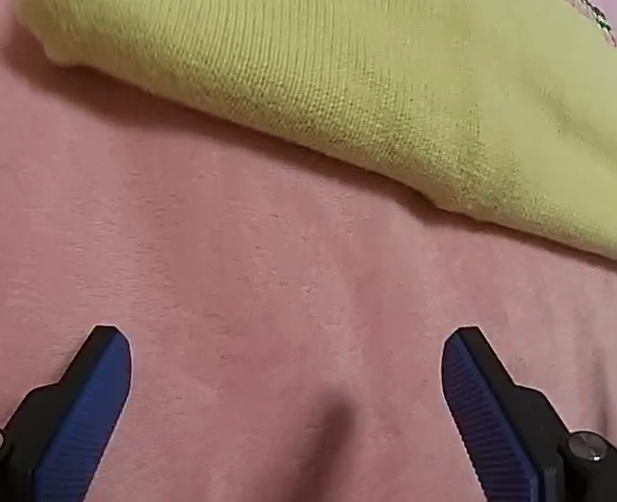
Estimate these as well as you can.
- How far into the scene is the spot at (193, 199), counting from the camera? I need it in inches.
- about 5.4 inches
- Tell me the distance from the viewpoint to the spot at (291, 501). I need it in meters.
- about 0.132 meters
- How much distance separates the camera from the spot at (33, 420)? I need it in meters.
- about 0.079 meters
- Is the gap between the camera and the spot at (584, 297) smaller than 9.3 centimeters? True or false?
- false
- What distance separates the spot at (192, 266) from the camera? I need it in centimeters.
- about 13.2 centimeters
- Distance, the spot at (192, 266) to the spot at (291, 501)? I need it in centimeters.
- about 6.7 centimeters
